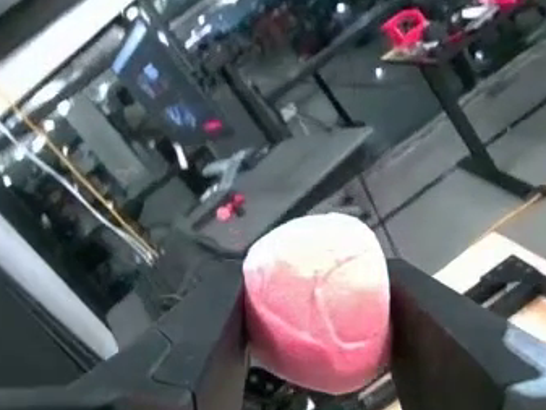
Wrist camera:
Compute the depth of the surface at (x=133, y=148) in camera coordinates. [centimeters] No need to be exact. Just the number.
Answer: 366
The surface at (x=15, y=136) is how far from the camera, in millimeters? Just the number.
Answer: 3470
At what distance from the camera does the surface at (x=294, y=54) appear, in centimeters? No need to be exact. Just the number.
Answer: 375
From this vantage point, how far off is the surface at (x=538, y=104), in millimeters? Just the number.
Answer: 3130
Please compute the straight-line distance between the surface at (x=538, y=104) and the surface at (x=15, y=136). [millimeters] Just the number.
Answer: 3324
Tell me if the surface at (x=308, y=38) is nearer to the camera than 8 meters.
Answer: yes
